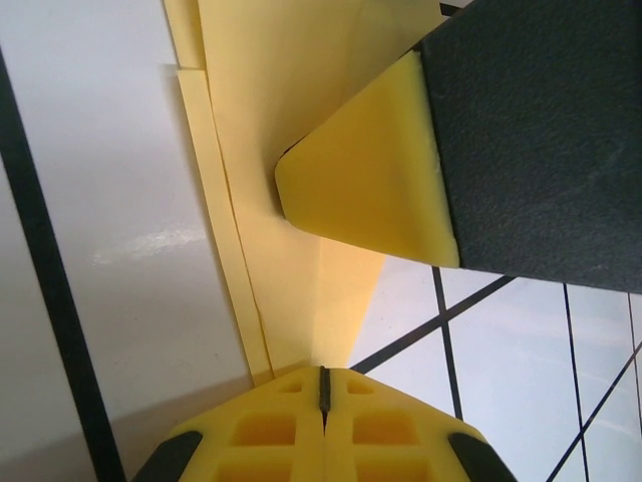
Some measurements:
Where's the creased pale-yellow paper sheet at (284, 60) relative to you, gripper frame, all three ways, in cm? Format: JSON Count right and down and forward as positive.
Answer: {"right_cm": -1, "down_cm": -7, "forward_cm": 3}
